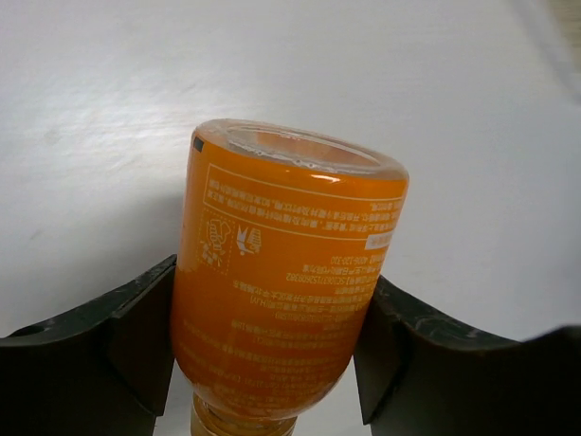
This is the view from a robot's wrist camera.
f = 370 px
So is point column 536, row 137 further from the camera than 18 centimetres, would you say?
yep

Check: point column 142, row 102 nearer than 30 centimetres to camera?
yep

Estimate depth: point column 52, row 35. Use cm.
about 18.6 centimetres

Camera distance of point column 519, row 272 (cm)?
about 35.3 centimetres

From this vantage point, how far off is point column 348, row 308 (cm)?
about 9.9 centimetres

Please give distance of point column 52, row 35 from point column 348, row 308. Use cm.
about 20.1 centimetres

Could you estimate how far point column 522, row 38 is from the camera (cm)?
about 33.7 centimetres

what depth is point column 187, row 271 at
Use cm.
about 10.1 centimetres

